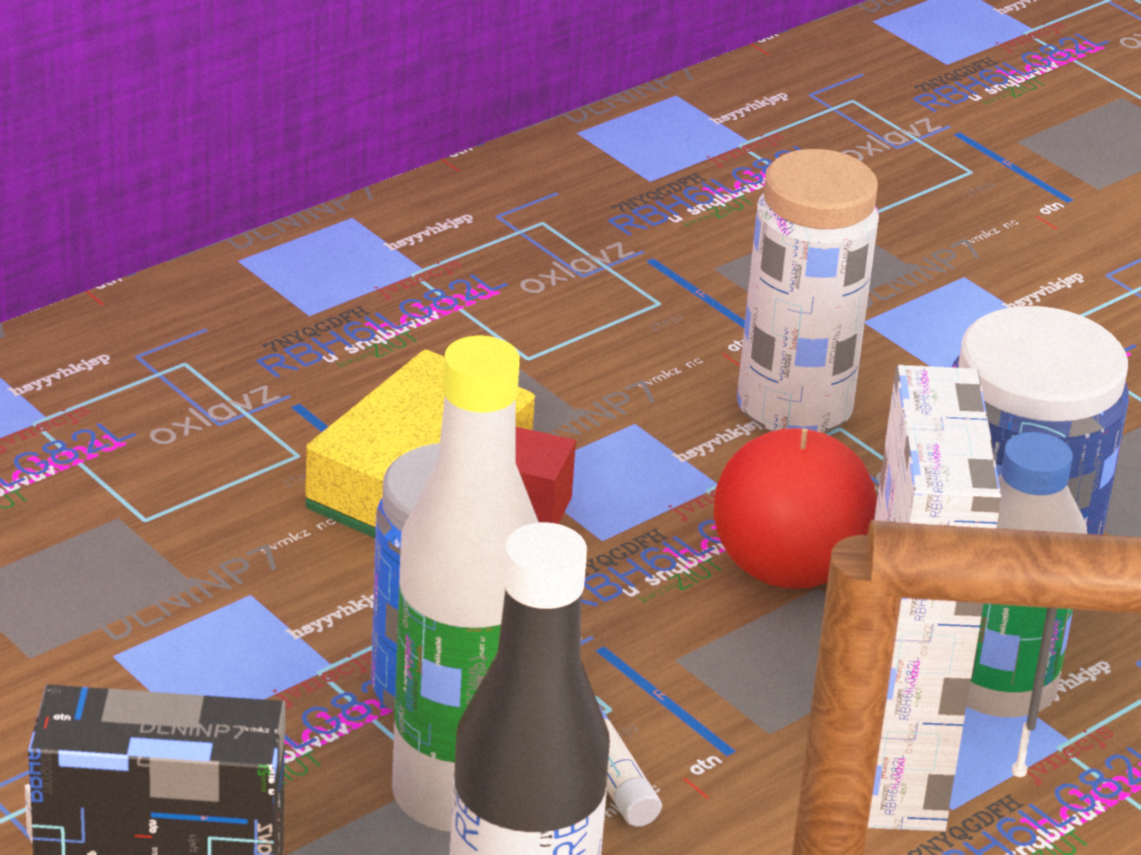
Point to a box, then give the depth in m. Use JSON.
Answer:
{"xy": [931, 635], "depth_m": 1.408}

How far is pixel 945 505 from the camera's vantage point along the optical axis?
136.8 cm

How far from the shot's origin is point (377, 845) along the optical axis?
1.445 metres

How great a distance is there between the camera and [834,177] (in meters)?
1.648

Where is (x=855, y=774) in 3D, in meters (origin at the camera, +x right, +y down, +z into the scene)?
(0.108, 0.132, 1.270)

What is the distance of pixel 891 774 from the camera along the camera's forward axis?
1.454 metres

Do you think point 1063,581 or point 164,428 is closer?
point 1063,581

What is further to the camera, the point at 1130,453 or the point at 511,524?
the point at 1130,453

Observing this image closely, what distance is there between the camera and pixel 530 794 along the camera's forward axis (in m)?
1.277

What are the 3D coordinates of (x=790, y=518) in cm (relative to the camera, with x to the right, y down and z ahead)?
(10.3, 4.2, 156.3)

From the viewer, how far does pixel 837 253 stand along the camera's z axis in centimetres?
164.0

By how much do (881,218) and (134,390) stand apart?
44.9 cm

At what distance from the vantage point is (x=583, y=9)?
193.2 centimetres

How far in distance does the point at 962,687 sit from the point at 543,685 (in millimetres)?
240

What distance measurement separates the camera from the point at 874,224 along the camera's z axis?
5.416 ft

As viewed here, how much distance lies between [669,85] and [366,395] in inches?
14.76

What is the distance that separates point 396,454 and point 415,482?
152 mm

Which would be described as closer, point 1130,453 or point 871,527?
point 871,527
